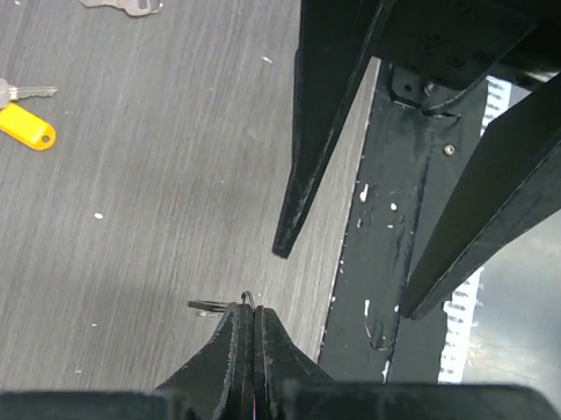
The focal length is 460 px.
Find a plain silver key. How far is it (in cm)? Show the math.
Position in the image: (122, 0)
Edges: (81, 2), (161, 2)
Size in pixels = 161 - 81 = 80 px
Physical size ≈ 6.1 cm
Distance from the camera = focal length × physical size / size in pixels = 460 × 6.1 / 80 = 35.1 cm
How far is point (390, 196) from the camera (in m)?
0.384
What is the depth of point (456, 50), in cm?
13.4
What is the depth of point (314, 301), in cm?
36.4
